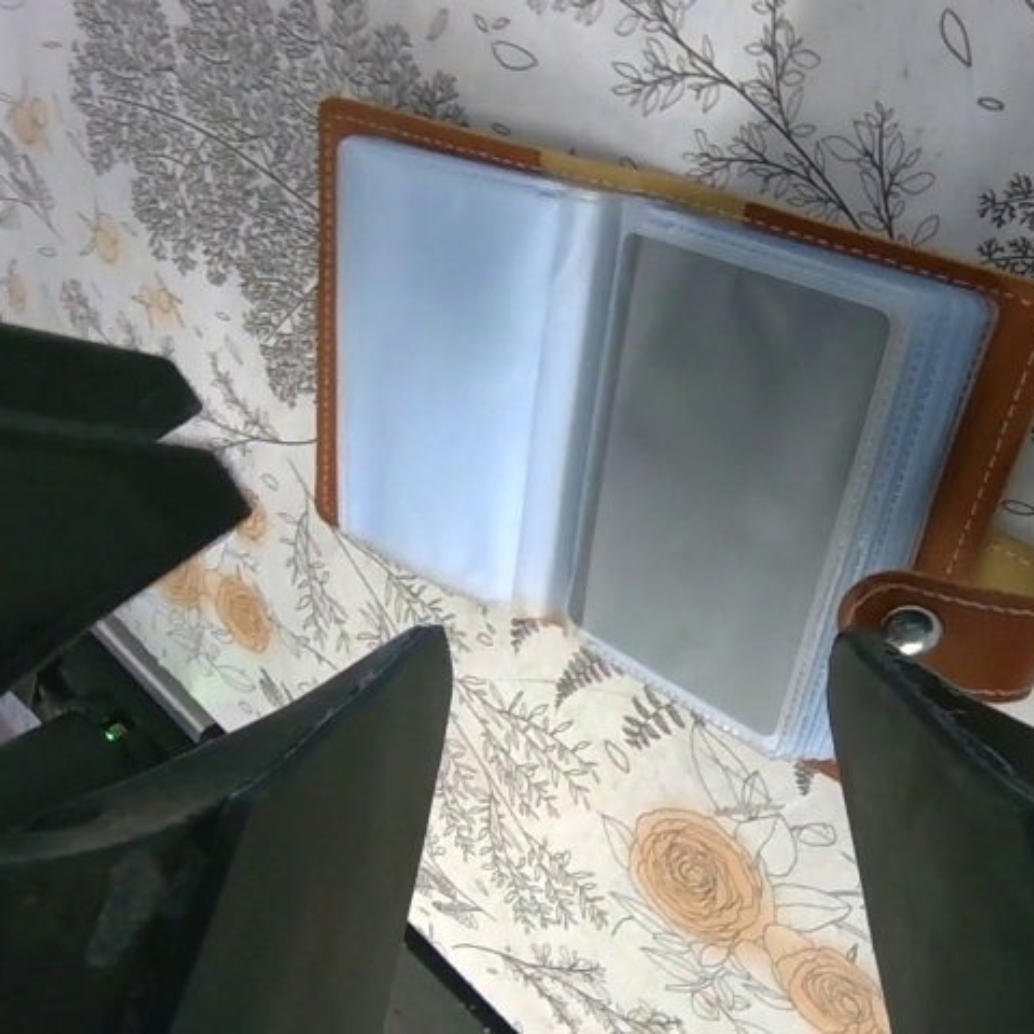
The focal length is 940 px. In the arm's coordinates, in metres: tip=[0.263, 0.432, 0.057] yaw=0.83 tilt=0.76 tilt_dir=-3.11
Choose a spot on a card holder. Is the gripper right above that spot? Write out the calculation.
Card holder: pixel (679, 399)
Going straight down, the gripper lands at: (733, 573)
Error right in the picture ≈ -0.013 m
Error up in the picture ≈ 0.032 m
Picture right, in the arm's axes = (cos(yaw), sin(yaw)) = (cos(0.83), sin(0.83)) = (0.675, 0.738)
Picture up, in the arm's axes = (-sin(yaw), cos(yaw)) = (-0.738, 0.675)
Move = error right × picture right + error up × picture up = -0.013 × (0.675, 0.738) + 0.032 × (-0.738, 0.675) = (-0.032, 0.012) m
New position = tip + move = (0.263, 0.432) + (-0.032, 0.012) = (0.231, 0.444) m
Length of the move = √((-0.032)² + 0.012²) = 0.034 m
Lined up (within 0.02 m)? 0.034 ≥ 0.02, so no
